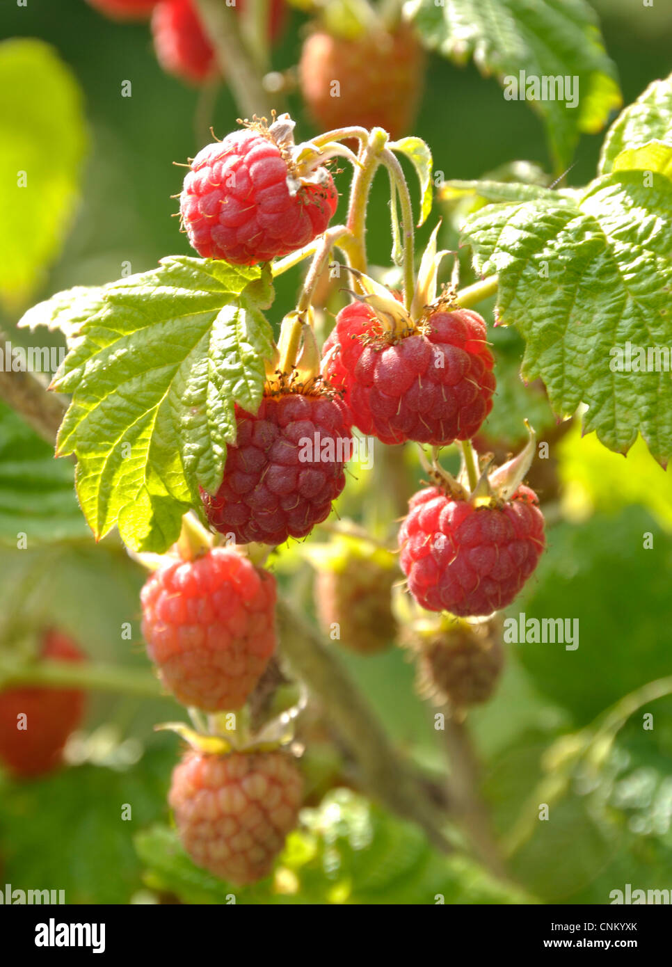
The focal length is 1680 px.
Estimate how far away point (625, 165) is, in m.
0.20
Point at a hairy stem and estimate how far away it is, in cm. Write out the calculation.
Pixel: (404, 225)
Endpoints: (391, 151), (410, 305)
Apparent span = sqrt((410 - 391)^2 + (305 - 151)^2) = 155 px
Real span: about 1.7 cm
Distance from the camera = focal length * real span / apparent span = 1680 * 1.7 / 155 = 18.4 cm
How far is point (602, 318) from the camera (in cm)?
18.6
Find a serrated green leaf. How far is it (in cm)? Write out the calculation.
Pixel: (161, 393)
Endpoints: (104, 535), (208, 262)
Apparent span = sqrt((208 - 104)^2 + (535 - 262)^2) = 292 px
Real span: about 3.2 cm
Distance from the camera = focal length * real span / apparent span = 1680 * 3.2 / 292 = 18.4 cm
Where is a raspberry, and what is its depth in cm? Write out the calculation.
Pixel: (412, 376)
Endpoints: (323, 354), (491, 391)
Apparent span = sqrt((491 - 323)^2 + (391 - 354)^2) = 172 px
Real span: about 1.9 cm
Distance from the camera = focal length * real span / apparent span = 1680 * 1.9 / 172 = 18.6 cm
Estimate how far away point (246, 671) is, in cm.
20.7
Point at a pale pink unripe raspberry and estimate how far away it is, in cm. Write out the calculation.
Pixel: (211, 627)
Endpoints: (209, 709), (215, 547)
Apparent span = sqrt((215 - 209)^2 + (709 - 547)^2) = 162 px
Real span: about 2.0 cm
Distance from the camera = focal length * real span / apparent span = 1680 * 2.0 / 162 = 20.7 cm
